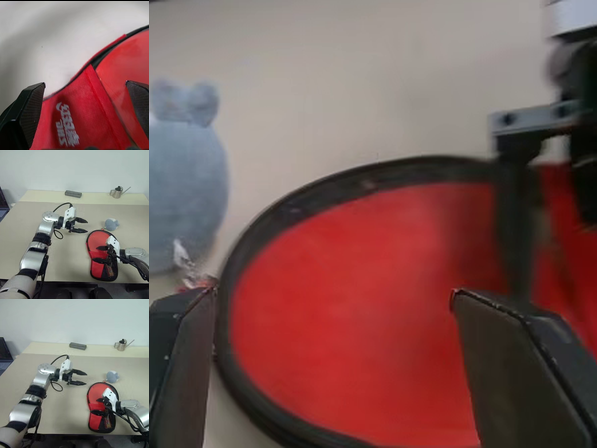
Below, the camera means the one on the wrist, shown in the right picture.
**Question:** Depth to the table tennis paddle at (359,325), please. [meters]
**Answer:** 0.241

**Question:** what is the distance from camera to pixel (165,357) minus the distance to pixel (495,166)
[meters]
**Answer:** -0.168

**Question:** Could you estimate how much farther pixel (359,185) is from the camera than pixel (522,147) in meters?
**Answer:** 0.078

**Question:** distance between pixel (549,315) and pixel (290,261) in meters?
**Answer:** 0.201

